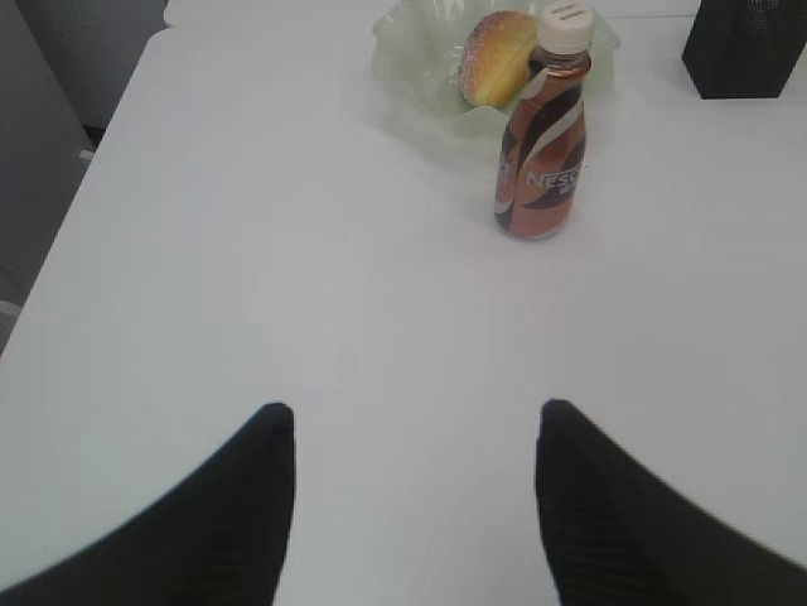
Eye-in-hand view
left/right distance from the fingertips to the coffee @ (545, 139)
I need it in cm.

8.7 cm to the right.

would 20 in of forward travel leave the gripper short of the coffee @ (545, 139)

No.

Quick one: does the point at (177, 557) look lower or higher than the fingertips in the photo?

Lower.

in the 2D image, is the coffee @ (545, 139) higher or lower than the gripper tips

Higher.

